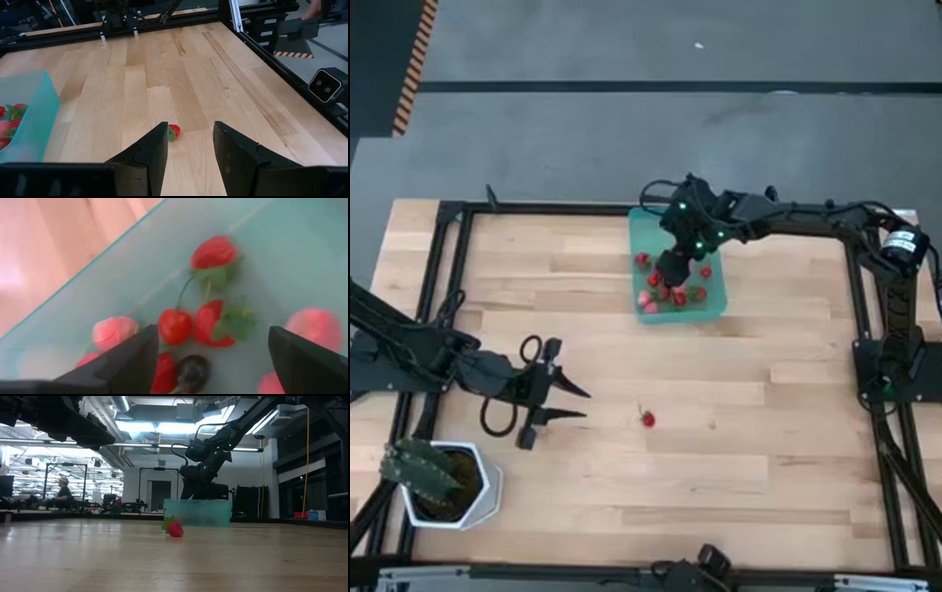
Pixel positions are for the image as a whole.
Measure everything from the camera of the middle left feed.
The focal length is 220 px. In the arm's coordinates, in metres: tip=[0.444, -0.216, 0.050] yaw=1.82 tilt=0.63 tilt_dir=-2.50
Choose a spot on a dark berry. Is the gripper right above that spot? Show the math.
Dark berry: at (193, 372)
Spot straight below the gripper: (226, 343)
Gap right in the picture ≈ -0.022 m
Gap up in the picture ≈ -0.018 m
Picture right, in the arm's axes = (cos(yaw), sin(yaw)) = (cos(1.82), sin(1.82)) = (-0.247, 0.969)
Picture up, in the arm's axes = (-sin(yaw), cos(yaw)) = (-0.969, -0.247)
Move = gap right * picture right + gap up * picture up = -0.022 * (-0.247, 0.969) + (-0.018) * (-0.969, -0.247) = (0.023, -0.017) m
Goal = tip + move = (0.444, -0.216) + (0.023, -0.017) = (0.467, -0.233) m
Length of the move = sqrt(0.023^2 + (-0.017)^2) = 0.029 m
Lined up (within 0.02 m)? 0.029 >= 0.02, so no
